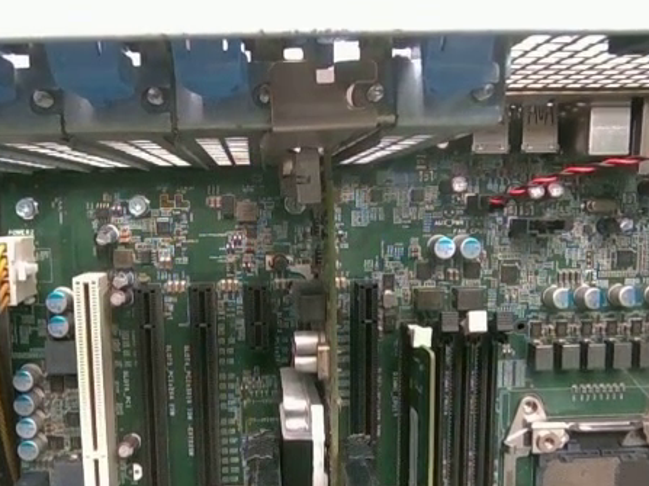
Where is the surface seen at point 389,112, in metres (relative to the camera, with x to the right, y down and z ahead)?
(0.012, -0.025, 0.110)

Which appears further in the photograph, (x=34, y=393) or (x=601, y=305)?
(x=601, y=305)

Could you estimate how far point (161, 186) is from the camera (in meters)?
0.211

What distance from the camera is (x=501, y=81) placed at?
0.112 m

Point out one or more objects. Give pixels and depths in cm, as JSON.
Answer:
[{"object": "gpu", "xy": [305, 412], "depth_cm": 15.7}, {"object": "green motherboard", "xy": [539, 216], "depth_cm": 22.6}, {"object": "processor socket", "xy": [597, 456], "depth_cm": 23.5}]

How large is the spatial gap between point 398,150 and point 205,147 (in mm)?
56

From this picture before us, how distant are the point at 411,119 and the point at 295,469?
9.6cm

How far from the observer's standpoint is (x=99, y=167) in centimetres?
19.0

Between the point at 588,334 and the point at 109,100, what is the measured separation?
0.203m

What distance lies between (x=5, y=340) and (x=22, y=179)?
0.200ft

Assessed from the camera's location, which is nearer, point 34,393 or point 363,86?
point 363,86

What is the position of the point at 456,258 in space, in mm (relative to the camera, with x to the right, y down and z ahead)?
(50, 6, 225)

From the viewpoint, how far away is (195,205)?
8.37 inches

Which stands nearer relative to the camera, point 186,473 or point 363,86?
point 363,86

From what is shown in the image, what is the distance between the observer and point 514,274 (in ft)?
0.749

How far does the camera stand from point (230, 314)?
21.7 centimetres

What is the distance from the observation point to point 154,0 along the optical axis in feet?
0.212

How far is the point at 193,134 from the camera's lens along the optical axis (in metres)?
0.112
